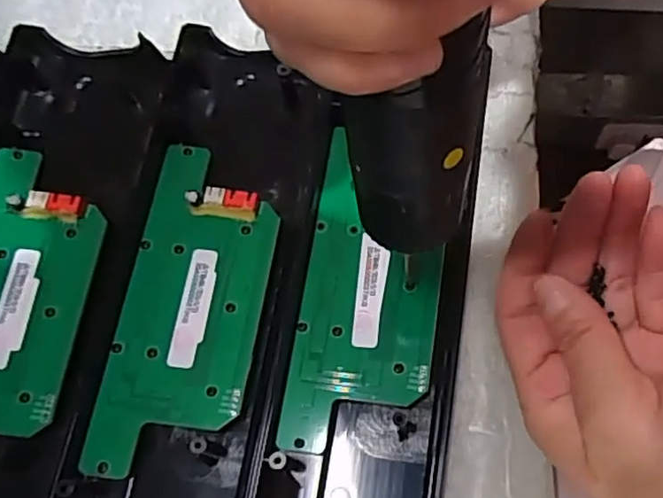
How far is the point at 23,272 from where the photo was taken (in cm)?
26.3

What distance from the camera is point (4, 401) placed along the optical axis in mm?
243

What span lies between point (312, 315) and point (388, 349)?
0.110 feet

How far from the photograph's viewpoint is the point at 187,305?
0.251 meters

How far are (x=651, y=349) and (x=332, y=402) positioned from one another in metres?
0.119

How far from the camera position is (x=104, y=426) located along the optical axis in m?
0.234

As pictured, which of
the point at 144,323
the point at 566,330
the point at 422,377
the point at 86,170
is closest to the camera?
the point at 566,330

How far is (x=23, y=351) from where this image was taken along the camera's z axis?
9.86 inches

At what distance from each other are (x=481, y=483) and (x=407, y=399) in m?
0.043

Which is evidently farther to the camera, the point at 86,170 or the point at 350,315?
the point at 86,170

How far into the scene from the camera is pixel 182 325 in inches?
9.74

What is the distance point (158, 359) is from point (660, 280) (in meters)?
0.187

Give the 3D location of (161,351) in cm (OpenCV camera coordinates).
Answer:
(-6.5, 4.1, 24.5)

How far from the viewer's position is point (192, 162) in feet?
0.899

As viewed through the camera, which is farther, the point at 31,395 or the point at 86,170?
the point at 86,170

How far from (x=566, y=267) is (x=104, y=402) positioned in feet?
0.584

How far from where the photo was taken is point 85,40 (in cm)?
32.3

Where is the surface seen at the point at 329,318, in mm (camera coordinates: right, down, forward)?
(0, 29, 242)

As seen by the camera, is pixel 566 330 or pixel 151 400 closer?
pixel 566 330

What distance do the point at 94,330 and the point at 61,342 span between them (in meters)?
0.012

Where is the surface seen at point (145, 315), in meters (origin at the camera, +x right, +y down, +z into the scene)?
(-0.072, 0.028, 0.252)

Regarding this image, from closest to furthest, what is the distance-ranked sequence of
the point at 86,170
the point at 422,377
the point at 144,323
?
the point at 422,377, the point at 144,323, the point at 86,170

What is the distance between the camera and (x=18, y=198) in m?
0.270
